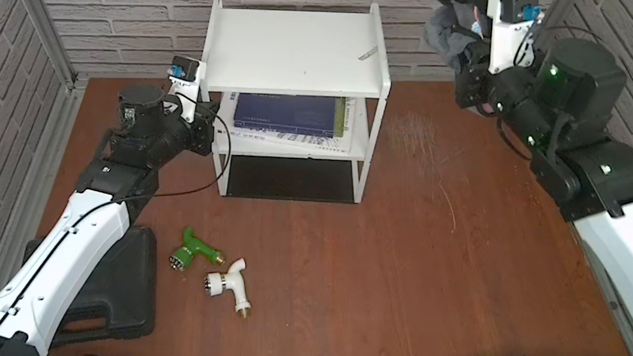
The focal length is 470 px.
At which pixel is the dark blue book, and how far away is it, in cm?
(307, 115), 88.6 cm
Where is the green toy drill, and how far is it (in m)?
(182, 258), 0.886 m
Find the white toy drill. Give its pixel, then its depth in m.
(231, 279), 0.872 m
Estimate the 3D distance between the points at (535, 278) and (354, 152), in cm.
42.3
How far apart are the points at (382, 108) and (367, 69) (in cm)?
6.9
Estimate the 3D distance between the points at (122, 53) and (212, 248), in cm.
57.9
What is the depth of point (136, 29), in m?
1.15
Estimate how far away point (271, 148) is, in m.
0.88
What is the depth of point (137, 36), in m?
1.17
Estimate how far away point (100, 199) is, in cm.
54.0
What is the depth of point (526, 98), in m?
0.53
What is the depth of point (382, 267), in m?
0.92
